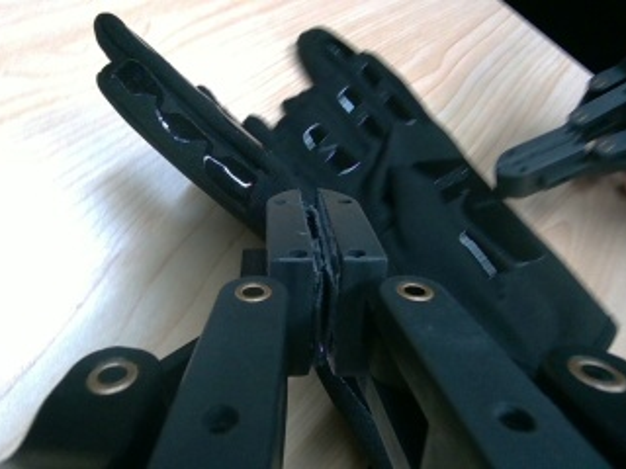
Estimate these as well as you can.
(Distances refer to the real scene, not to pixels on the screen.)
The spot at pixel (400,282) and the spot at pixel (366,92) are 17.7 cm apart.
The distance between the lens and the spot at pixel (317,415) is 15.6 cm.
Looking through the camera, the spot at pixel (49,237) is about 14.9 cm away.
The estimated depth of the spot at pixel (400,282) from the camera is 8.1 cm.
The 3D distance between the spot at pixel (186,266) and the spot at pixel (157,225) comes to 2.1 cm.
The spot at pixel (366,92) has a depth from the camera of 23.5 cm.
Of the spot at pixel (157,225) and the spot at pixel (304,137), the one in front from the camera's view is the spot at pixel (157,225).
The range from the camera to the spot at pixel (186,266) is 16.4 cm.
